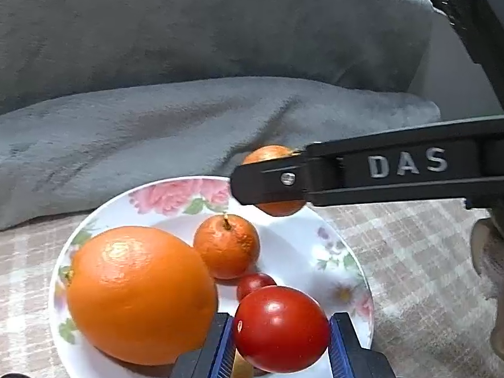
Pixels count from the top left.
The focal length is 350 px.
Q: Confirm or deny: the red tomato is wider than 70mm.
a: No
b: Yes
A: a: No
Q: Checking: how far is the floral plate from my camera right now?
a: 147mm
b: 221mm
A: b: 221mm
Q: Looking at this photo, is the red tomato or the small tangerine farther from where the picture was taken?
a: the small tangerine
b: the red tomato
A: a: the small tangerine
